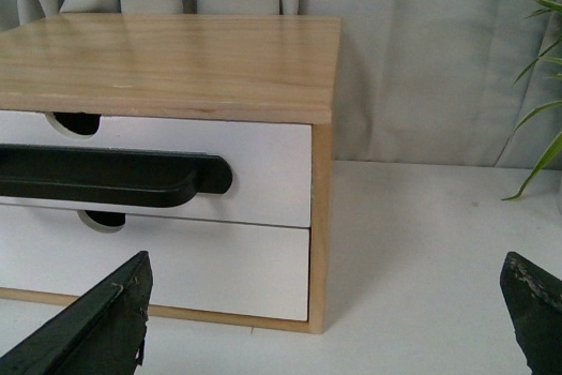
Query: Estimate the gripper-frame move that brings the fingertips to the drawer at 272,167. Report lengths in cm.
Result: 1.5cm left, then 7.0cm down, then 16.4cm forward
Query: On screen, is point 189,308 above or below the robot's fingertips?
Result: Below
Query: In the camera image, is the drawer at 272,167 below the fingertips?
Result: No
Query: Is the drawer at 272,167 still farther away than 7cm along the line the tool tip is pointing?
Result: Yes
